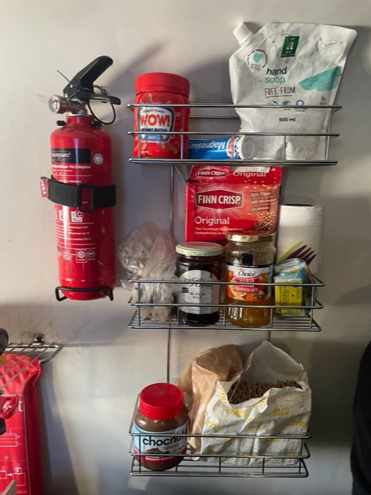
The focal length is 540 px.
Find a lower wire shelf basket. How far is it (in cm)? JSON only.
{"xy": [230, 462], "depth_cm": 76.0}
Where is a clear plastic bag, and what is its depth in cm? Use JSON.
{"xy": [150, 266], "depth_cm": 75.5}
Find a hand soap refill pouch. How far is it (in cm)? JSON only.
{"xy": [288, 84], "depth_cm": 74.5}
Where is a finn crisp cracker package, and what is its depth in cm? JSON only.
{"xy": [231, 201], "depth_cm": 76.2}
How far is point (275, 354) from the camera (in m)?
0.813
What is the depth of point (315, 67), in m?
0.744
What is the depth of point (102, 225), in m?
0.750
